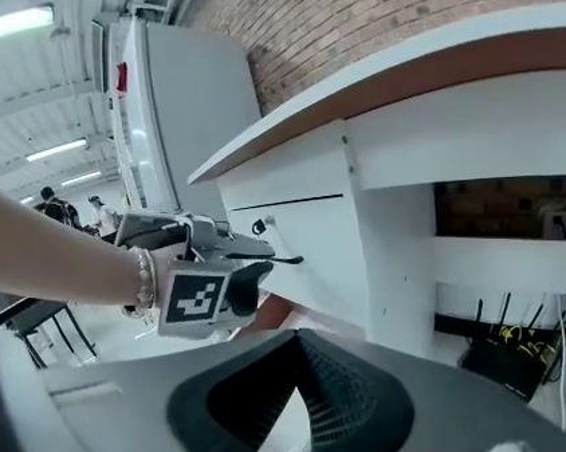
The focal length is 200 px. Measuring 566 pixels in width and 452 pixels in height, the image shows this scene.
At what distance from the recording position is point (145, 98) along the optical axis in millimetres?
582

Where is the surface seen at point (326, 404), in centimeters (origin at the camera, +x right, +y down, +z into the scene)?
(1.8, 8.1, 7.3)

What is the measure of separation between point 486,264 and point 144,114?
115.3 cm

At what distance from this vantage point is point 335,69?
631 millimetres

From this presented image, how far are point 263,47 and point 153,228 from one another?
3.586 feet

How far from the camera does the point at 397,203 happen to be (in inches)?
11.06

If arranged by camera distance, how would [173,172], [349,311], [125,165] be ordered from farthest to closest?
1. [125,165]
2. [173,172]
3. [349,311]

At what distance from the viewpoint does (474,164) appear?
4.58 inches

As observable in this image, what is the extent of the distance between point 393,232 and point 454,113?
187 millimetres

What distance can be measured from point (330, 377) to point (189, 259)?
158 millimetres

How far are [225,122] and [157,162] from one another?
33.5cm

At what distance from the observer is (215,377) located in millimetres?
59

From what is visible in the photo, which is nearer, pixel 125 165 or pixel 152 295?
pixel 152 295

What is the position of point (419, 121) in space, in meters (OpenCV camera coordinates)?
(0.113, -0.089, 0.138)

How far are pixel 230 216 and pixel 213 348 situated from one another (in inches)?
14.89

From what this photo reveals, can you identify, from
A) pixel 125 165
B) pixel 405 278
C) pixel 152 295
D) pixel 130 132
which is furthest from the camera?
pixel 125 165

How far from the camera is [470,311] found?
487mm

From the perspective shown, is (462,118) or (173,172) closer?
(462,118)

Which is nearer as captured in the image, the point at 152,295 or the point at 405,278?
the point at 152,295

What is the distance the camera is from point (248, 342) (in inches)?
3.48

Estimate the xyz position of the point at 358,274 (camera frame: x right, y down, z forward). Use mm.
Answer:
(91, 58, 228)

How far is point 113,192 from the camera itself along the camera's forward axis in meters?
4.342

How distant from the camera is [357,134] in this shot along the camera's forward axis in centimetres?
18.5
